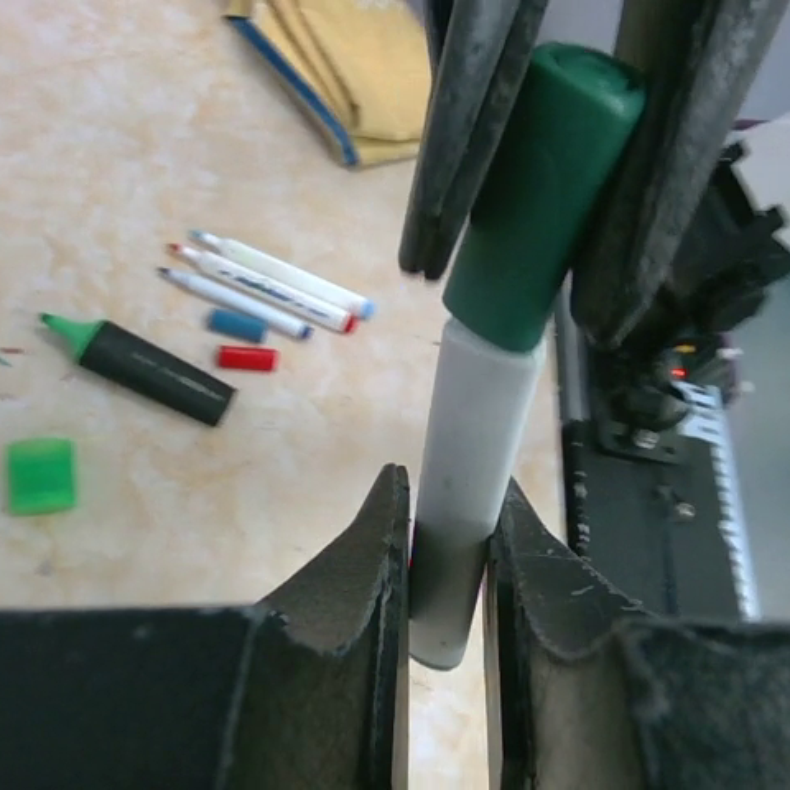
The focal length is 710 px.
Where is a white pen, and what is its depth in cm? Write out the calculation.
Pixel: (195, 283)
Edges: (160, 268), (309, 334)
Apparent span = √((309 − 160)² + (334 − 268)²) = 163 px
Real span ≈ 8.8 cm
Distance from the camera = focal length × real span / apparent span = 710 × 8.8 / 163 = 38.3 cm
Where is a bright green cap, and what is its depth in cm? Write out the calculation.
Pixel: (40, 456)
Edges: (39, 438), (43, 512)
Apparent span = √((43 − 39)² + (512 − 438)²) = 74 px
Real span ≈ 3.3 cm
Distance from the camera = focal length × real span / apparent span = 710 × 3.3 / 74 = 31.7 cm
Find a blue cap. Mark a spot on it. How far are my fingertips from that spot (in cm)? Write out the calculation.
Where the fingertips would meet: pixel (451, 487), depth ≈ 14.9 cm
Blue cap: pixel (237, 325), depth ≈ 38.8 cm
Forward = object depth − fingertip depth = 38.8 − 14.9 = 23.9 cm
Right of the fingertips ≈ -11.6 cm
Down from the fingertips ≈ -5.8 cm
Distance = √(forward² + right² + down²) = √(23.9² + (-11.6)² + (-5.8)²) = 27.2 cm
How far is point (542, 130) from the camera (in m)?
0.063
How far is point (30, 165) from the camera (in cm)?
38.8
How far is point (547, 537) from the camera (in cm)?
10.4
